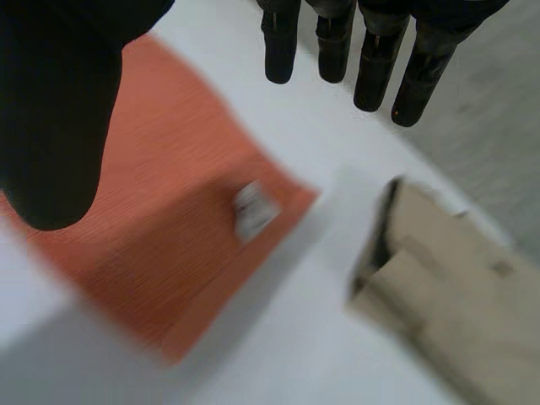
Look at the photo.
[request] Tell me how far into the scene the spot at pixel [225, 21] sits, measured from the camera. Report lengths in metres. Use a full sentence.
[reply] The spot at pixel [225, 21] is at a depth of 0.552 m.
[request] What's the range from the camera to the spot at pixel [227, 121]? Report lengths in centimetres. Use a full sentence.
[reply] The distance from the camera to the spot at pixel [227, 121] is 35.5 cm.
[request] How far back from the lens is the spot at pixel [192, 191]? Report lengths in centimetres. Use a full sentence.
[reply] The z-distance from the camera to the spot at pixel [192, 191] is 26.9 cm.
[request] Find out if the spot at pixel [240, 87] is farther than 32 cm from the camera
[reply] Yep
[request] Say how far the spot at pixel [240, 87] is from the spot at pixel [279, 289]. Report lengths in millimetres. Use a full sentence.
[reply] The spot at pixel [240, 87] and the spot at pixel [279, 289] sit about 279 mm from each other.
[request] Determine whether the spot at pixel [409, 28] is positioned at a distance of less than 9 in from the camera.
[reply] Nope
